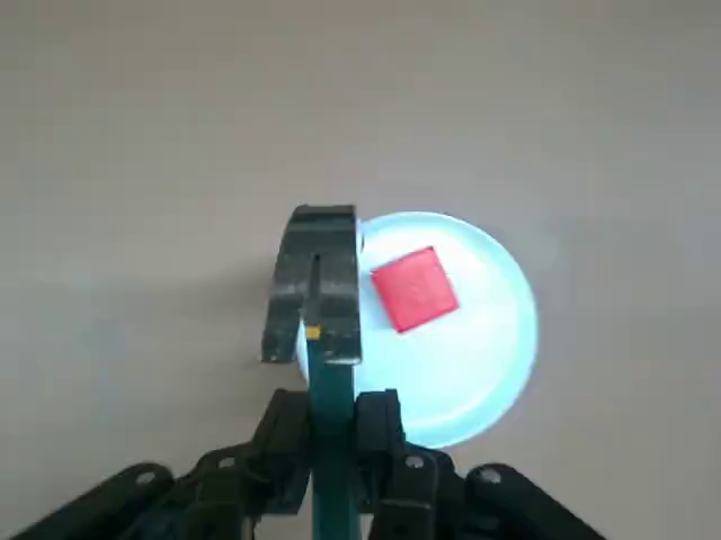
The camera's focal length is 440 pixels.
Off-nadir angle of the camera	1°
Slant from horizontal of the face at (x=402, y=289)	2°
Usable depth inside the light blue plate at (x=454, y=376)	0.4 in
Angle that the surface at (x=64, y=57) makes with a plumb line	90°
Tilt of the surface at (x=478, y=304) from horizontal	5°
